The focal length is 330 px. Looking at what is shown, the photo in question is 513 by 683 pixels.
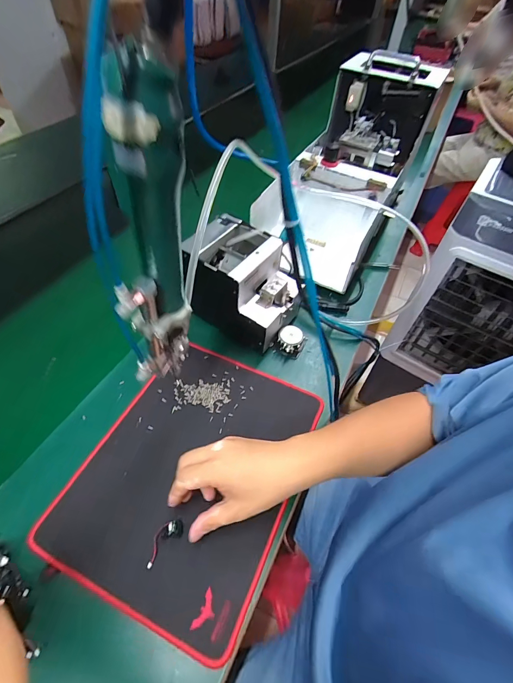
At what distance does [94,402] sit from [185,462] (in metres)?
0.21

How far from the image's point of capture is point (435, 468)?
335mm

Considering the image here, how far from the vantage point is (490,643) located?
0.643ft

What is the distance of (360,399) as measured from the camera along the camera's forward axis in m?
1.26

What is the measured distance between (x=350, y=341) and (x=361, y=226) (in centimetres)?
29.1

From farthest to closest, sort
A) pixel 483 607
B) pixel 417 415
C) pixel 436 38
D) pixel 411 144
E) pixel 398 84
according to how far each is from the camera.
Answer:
pixel 436 38
pixel 411 144
pixel 398 84
pixel 417 415
pixel 483 607

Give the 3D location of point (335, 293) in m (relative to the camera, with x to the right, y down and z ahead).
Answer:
(0.158, -0.095, 0.661)

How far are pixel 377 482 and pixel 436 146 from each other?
118.6 centimetres

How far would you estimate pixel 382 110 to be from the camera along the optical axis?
734 mm

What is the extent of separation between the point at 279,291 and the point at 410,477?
31.6 cm

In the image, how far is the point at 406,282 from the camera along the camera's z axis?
1.62 meters

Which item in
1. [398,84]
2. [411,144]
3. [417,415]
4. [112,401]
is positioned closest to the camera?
[417,415]

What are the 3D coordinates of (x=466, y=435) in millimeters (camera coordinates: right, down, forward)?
(204, 91, 322)

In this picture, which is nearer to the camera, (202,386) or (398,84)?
(202,386)

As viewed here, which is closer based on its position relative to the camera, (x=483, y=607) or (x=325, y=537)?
(x=483, y=607)

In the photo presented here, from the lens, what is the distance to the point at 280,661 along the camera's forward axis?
47.2 cm

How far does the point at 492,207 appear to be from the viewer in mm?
653

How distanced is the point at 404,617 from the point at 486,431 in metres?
0.17

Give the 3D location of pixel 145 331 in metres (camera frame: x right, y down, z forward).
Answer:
(-0.096, -0.009, 0.288)

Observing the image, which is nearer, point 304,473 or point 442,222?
point 304,473

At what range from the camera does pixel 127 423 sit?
0.48 m

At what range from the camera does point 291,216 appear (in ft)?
0.94

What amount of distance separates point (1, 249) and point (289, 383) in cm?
66.1
